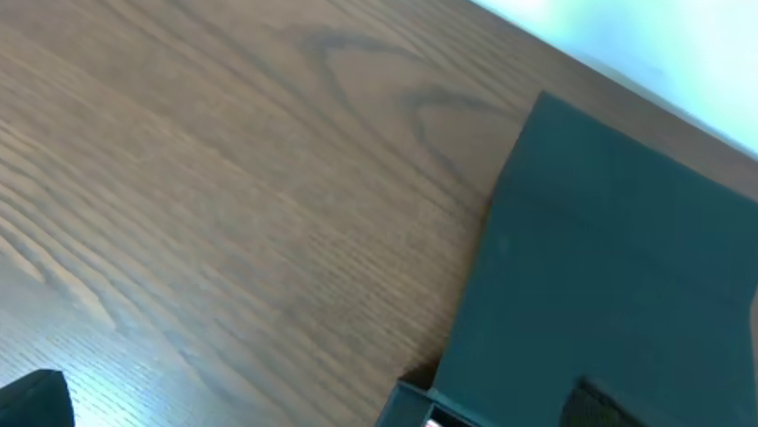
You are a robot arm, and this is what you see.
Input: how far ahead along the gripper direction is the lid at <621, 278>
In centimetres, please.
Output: Still 23.9 centimetres.
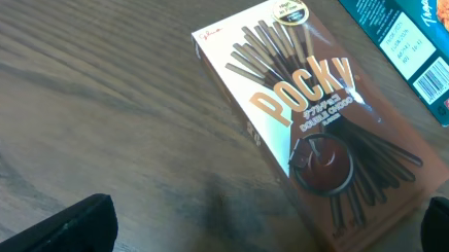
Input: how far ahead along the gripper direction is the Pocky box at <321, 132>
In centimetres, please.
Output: Still 7.8 centimetres.
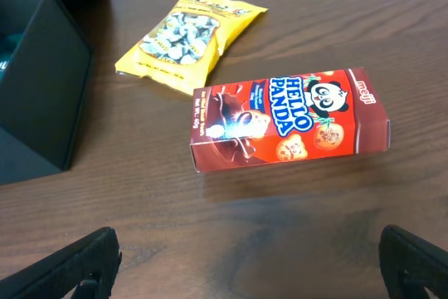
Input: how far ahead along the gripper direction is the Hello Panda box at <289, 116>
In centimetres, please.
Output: Still 11.4 centimetres.
